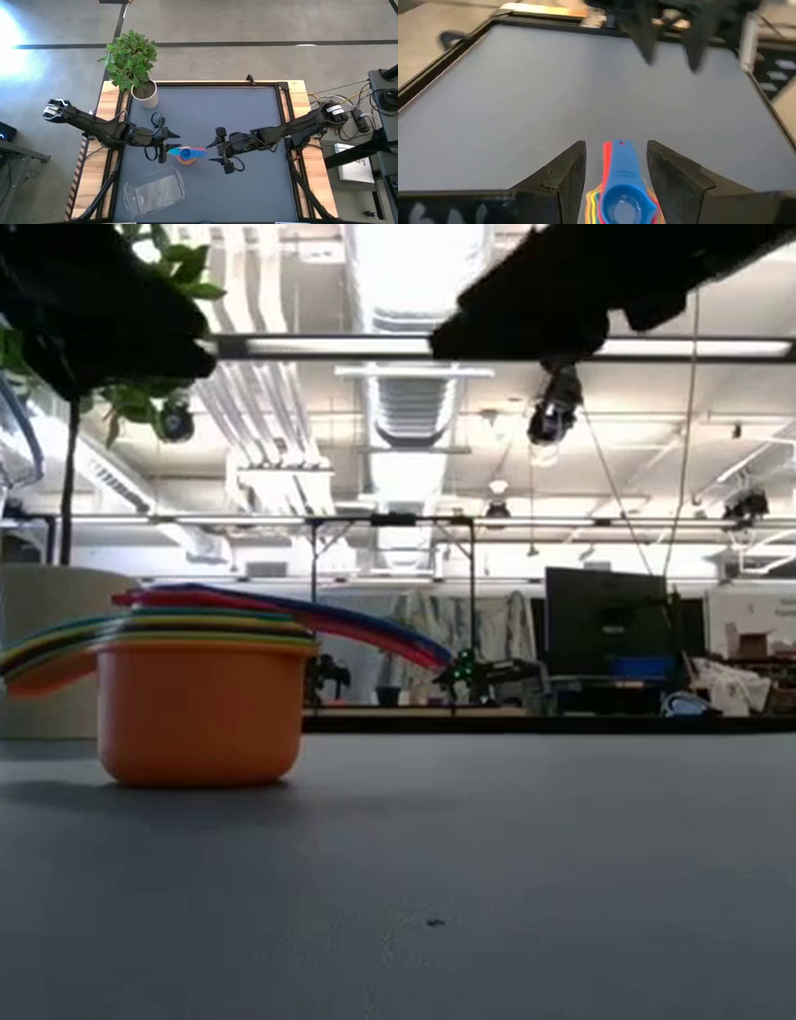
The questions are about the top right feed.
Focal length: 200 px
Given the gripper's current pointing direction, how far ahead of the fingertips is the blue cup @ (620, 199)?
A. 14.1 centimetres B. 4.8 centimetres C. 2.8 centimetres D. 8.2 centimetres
D.
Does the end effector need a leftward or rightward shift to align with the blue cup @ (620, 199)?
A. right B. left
A.
